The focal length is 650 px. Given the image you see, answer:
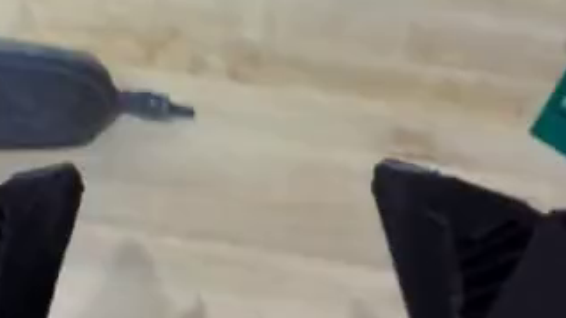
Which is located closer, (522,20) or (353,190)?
(353,190)

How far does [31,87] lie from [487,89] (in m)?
0.37

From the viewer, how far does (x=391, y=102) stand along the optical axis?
0.55m

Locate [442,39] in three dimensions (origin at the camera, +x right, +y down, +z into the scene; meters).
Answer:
(0.138, -0.104, 0.578)

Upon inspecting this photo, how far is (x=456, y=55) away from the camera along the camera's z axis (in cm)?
57.3

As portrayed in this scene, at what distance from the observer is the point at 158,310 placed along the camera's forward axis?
17.84 inches

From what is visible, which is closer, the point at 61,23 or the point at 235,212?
the point at 235,212

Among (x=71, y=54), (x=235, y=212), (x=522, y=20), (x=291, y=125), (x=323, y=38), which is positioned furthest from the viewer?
(x=522, y=20)

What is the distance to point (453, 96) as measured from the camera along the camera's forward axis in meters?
0.56

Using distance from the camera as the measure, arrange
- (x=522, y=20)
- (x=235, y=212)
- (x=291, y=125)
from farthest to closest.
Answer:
(x=522, y=20)
(x=291, y=125)
(x=235, y=212)

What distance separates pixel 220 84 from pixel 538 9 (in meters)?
0.30

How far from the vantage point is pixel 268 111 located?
0.53 m

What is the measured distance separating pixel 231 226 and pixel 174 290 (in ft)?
0.20

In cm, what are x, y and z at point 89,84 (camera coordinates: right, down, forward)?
(-13.5, -5.2, 43.9)

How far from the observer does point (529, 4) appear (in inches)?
23.91

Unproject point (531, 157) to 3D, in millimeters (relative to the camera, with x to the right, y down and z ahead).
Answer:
(199, -2, 546)

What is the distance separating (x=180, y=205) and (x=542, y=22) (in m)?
0.37

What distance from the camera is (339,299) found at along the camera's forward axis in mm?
477

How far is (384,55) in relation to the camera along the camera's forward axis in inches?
22.13

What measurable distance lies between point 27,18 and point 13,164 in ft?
0.43

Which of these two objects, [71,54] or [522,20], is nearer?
[71,54]

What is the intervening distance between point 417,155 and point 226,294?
0.19 meters

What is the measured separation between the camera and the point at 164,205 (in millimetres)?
482
